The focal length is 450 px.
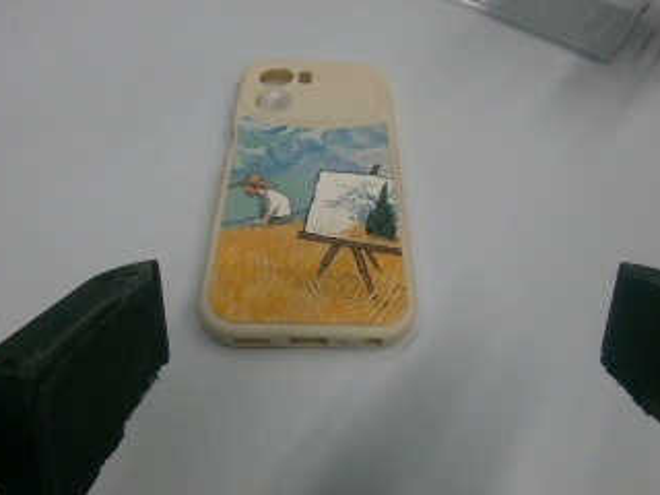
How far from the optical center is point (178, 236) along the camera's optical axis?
19.7 centimetres

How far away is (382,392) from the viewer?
163 mm

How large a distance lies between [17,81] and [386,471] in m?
0.274

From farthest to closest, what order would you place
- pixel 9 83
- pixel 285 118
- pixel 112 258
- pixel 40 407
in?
1. pixel 9 83
2. pixel 285 118
3. pixel 112 258
4. pixel 40 407

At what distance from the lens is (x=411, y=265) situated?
0.180m

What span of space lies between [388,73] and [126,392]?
0.828 feet

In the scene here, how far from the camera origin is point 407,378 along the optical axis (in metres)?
0.166

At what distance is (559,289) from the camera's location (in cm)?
19.3

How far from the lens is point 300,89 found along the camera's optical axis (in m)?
0.244

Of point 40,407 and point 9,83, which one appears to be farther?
point 9,83

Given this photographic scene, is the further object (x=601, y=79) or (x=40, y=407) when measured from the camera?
(x=601, y=79)

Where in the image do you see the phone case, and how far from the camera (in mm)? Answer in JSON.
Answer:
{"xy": [308, 207], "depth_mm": 194}

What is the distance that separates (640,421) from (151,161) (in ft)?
0.778

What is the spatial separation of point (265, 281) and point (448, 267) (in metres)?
0.081

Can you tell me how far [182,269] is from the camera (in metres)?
0.188

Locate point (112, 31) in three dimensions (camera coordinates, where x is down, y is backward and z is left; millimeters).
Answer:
(-136, -285, 137)

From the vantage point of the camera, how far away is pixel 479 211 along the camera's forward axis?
216mm

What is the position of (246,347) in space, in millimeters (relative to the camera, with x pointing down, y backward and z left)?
(38, -170, 31)
